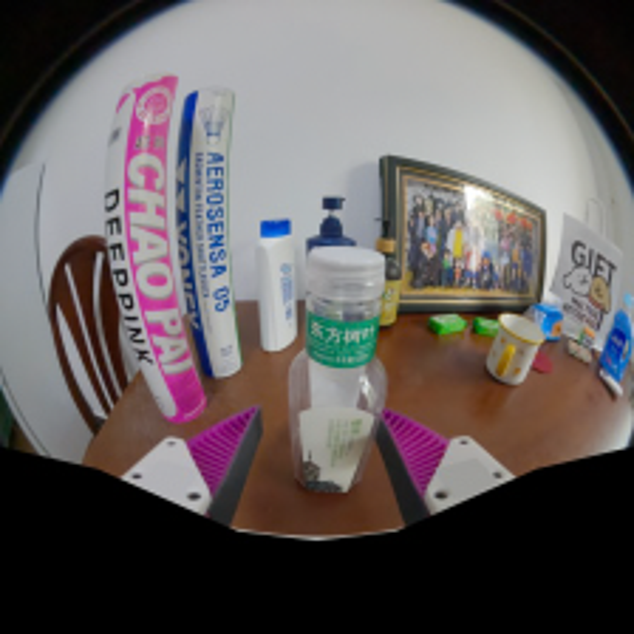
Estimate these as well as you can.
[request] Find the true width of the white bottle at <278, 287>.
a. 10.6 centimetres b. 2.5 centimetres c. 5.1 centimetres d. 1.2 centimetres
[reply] c.
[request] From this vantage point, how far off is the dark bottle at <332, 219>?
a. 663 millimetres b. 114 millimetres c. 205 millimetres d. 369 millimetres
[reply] d.
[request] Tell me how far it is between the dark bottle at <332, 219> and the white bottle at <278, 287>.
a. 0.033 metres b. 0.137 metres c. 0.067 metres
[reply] b.
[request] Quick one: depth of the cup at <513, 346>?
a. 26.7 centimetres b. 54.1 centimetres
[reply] a.
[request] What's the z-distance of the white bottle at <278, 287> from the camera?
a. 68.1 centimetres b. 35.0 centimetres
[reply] b.
